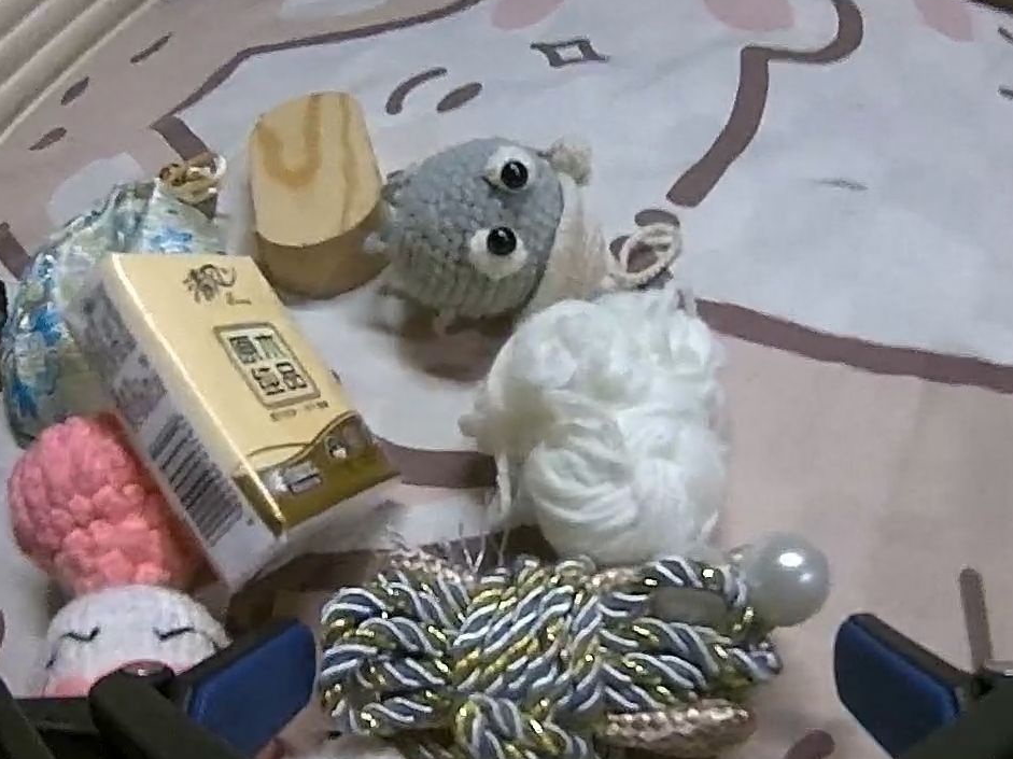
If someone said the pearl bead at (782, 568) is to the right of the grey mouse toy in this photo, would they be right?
yes

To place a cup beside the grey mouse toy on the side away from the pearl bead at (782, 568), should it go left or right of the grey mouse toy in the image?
left

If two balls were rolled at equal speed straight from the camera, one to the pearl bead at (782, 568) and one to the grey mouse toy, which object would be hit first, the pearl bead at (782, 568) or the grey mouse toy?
the pearl bead

